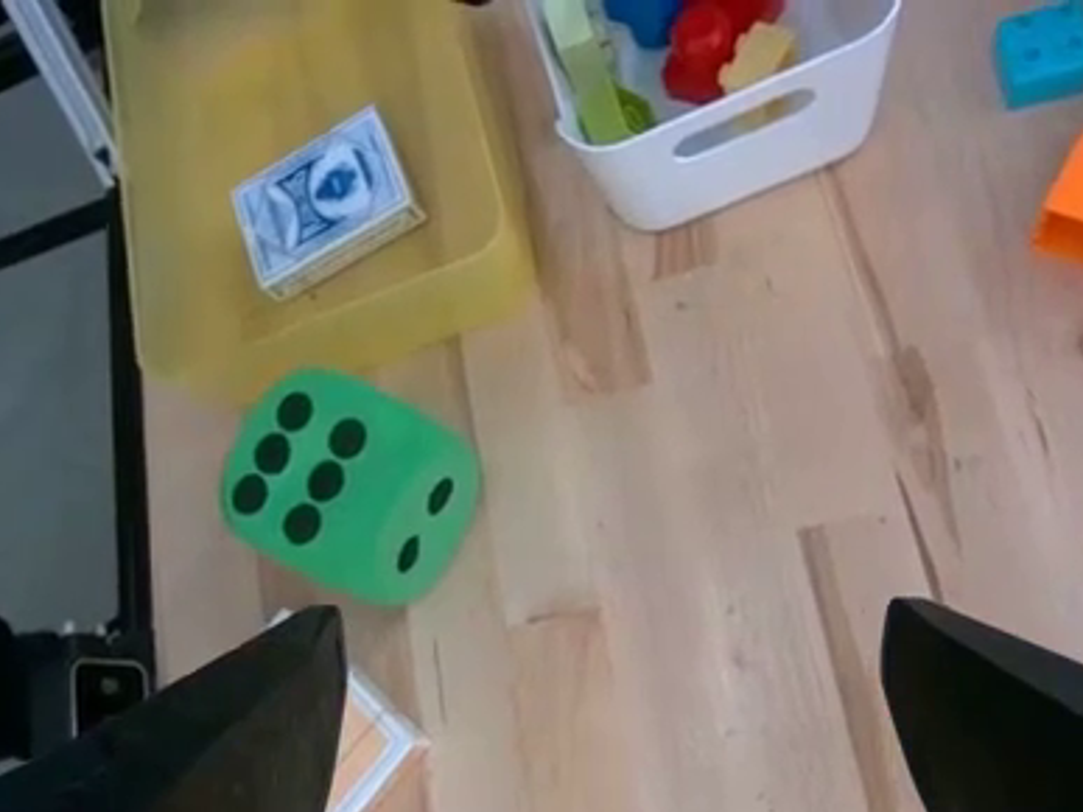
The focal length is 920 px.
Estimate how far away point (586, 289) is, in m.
0.431
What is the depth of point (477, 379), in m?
0.437
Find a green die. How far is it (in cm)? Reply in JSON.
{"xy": [351, 474], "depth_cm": 35.5}
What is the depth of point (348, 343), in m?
0.418
